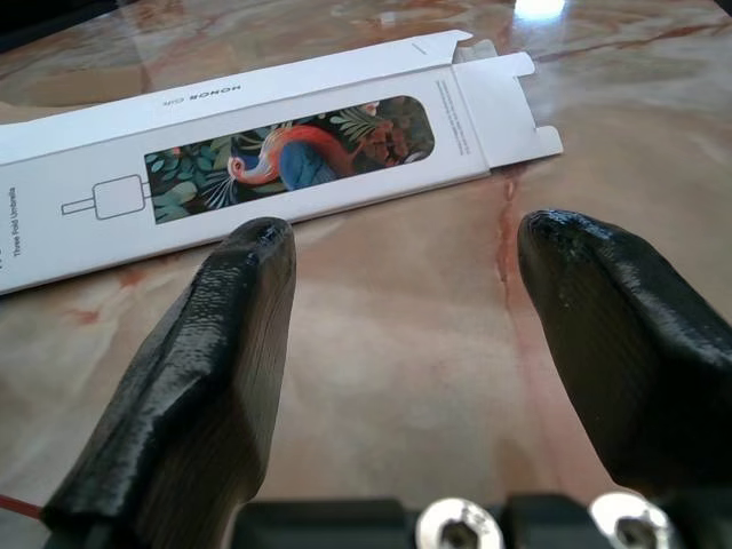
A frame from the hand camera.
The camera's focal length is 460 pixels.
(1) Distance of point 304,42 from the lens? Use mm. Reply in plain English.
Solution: I'd say 390 mm.
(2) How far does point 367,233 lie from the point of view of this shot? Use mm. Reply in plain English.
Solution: About 182 mm.
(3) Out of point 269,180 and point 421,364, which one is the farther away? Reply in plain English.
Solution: It would be point 269,180.
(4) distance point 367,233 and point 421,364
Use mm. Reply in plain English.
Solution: Roughly 66 mm in a straight line.
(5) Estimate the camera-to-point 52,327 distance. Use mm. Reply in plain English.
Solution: Estimated at 171 mm.
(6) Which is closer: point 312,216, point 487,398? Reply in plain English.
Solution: Looks like point 487,398.
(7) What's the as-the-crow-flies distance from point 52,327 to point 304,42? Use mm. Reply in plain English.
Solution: 315 mm
